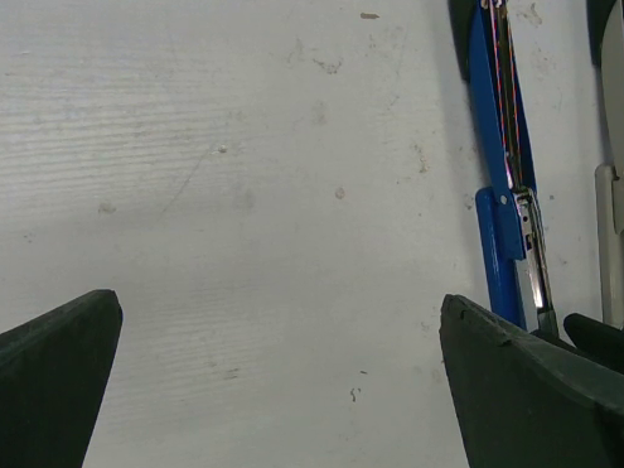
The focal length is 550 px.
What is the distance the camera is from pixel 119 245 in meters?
0.296

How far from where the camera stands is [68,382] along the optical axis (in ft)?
0.377

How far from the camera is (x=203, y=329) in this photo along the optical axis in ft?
1.036

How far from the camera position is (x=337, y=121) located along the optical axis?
335 mm

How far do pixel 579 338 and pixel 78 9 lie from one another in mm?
355

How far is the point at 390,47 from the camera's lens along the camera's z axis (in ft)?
1.128

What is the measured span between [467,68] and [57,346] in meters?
0.321

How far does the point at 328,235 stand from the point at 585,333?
0.177m

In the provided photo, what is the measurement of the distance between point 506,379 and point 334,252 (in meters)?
0.241

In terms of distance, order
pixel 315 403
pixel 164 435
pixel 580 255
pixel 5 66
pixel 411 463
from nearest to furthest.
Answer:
pixel 5 66 < pixel 164 435 < pixel 315 403 < pixel 411 463 < pixel 580 255

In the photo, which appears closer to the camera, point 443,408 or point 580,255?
point 443,408

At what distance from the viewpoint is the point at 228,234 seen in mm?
317

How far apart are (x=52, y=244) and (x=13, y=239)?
0.019 m

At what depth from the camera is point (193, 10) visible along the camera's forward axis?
30.0cm

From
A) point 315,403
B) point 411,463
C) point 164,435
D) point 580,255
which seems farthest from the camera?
point 580,255

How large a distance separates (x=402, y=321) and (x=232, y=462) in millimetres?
140

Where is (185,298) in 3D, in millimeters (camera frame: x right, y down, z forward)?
(-72, 37, 311)

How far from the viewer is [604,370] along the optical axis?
0.091 meters

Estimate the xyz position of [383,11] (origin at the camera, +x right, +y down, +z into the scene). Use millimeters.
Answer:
(44, -137, 340)

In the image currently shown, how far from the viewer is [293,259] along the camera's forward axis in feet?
1.089

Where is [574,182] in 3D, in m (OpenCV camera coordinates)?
(0.192, -0.038, 0.405)

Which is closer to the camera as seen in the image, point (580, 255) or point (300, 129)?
point (300, 129)

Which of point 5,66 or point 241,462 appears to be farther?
point 241,462
